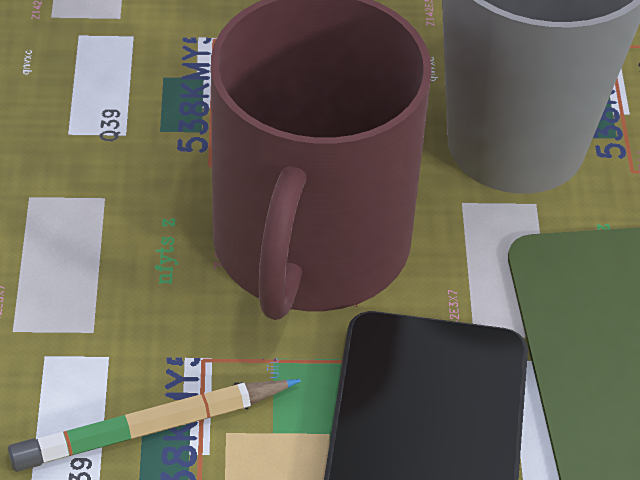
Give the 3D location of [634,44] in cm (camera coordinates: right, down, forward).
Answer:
(14.8, -9.2, 83.0)

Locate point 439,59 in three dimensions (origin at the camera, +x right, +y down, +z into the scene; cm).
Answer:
(5.5, -8.4, 81.9)

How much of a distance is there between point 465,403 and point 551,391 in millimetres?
37

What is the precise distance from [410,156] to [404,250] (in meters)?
0.061

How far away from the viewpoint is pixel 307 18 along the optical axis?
70.6cm

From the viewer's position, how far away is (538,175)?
756mm

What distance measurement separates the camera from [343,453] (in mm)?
666

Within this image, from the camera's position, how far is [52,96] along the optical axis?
794 mm

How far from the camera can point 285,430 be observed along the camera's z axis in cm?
68.1

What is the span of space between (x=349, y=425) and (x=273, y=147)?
11.1cm

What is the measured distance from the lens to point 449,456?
667 mm

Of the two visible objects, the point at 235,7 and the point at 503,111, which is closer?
the point at 503,111

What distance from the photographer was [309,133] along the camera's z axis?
75.7 cm

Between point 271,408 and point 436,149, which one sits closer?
point 271,408

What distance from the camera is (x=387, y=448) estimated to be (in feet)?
2.191

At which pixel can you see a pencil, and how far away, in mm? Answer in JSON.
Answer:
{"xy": [141, 423], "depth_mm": 669}

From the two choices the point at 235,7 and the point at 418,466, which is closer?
the point at 418,466

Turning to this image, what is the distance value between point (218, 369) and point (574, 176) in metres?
0.186
